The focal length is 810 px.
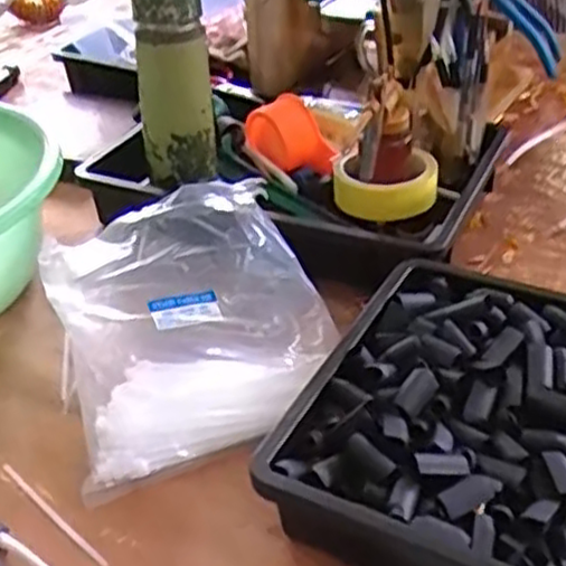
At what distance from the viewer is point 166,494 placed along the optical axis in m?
0.531

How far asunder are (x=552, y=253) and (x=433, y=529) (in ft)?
1.231

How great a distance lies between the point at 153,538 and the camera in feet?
1.651

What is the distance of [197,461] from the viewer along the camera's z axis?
547 mm

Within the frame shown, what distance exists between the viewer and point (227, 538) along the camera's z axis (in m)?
0.508

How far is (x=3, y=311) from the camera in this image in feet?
2.243

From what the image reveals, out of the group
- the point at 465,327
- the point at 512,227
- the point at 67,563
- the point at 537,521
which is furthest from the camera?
the point at 512,227

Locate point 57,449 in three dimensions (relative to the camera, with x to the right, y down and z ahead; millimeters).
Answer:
(-156, 115, 558)

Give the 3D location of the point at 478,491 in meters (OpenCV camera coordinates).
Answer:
(0.108, 0.115, 0.454)

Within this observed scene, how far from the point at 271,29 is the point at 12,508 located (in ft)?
2.162

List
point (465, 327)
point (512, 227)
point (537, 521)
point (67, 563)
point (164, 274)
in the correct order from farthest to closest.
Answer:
1. point (512, 227)
2. point (164, 274)
3. point (465, 327)
4. point (67, 563)
5. point (537, 521)

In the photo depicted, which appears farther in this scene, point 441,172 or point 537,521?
point 441,172

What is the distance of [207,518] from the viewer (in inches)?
20.43

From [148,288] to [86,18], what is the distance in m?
0.856

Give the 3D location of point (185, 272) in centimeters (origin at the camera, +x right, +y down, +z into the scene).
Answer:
(-7.7, -0.8, 63.2)

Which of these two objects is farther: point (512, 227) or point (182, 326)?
point (512, 227)

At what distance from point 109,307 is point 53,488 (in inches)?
5.53

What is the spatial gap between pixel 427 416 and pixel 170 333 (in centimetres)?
20.6

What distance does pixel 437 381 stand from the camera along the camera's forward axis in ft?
1.685

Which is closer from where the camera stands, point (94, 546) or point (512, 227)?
point (94, 546)

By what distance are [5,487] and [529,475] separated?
0.338 meters

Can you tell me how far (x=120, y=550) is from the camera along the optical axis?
0.495 metres

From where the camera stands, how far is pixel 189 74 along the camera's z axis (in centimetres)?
70.8
